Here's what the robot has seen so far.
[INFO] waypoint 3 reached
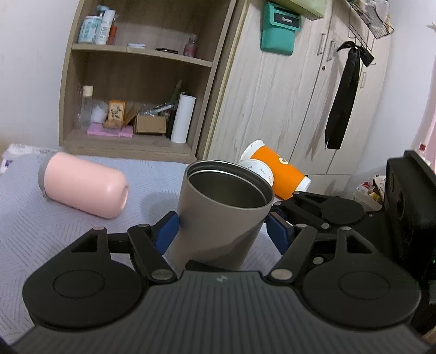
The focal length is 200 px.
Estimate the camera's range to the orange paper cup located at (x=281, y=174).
approx. 36.7cm
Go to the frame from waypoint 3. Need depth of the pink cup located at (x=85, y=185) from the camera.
approx. 19.0cm
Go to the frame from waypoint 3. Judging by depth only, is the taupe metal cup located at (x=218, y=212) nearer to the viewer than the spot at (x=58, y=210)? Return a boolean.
true
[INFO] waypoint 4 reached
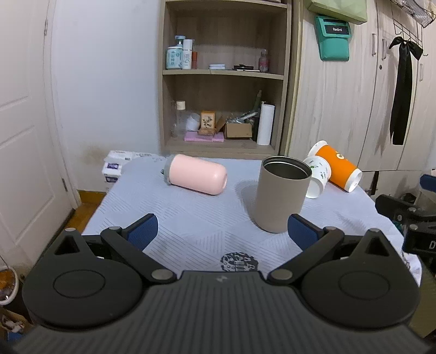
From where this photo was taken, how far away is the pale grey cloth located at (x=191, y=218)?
approx. 32.7cm
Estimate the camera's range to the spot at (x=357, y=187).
approx. 43.9cm
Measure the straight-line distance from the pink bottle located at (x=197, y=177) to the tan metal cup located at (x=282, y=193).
approx. 16.9cm
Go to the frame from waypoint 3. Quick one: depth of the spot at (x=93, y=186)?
approx. 19.3cm
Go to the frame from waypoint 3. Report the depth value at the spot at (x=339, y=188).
approx. 124.1cm
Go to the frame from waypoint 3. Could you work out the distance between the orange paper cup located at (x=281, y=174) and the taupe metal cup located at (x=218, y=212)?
approx. 26.6cm
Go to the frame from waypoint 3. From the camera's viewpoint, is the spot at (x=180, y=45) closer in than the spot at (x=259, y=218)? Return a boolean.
false
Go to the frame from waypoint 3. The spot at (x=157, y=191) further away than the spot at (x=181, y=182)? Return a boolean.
false
